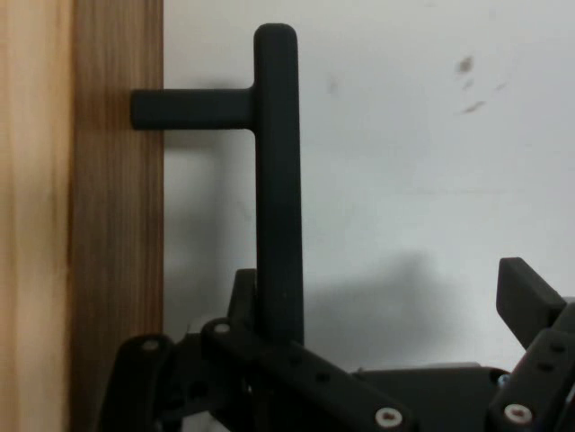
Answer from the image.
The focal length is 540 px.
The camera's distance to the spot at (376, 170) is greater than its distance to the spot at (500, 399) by 135 millimetres.
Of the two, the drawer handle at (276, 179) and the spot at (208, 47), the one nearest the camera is the drawer handle at (276, 179).
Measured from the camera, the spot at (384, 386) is 113 millimetres away.
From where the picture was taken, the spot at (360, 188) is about 232 millimetres away.
